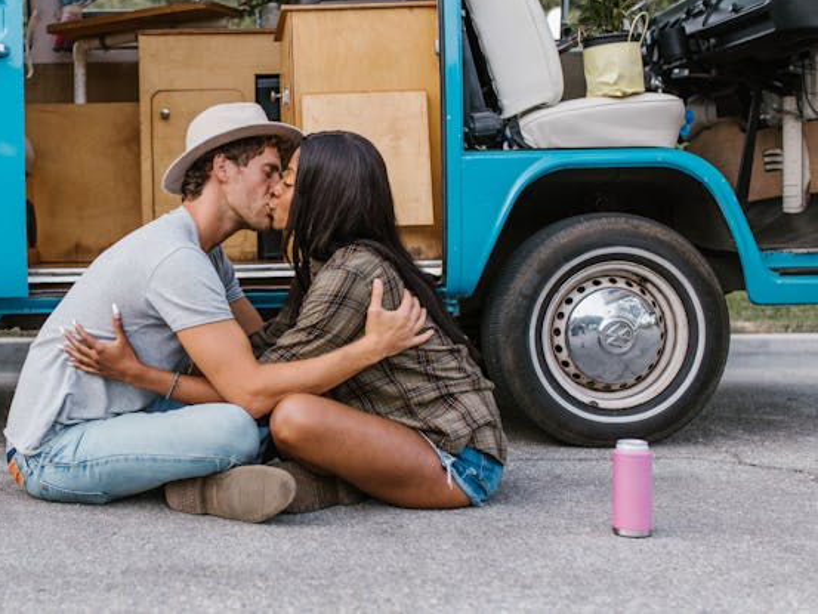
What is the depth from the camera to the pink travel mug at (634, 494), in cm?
327.3
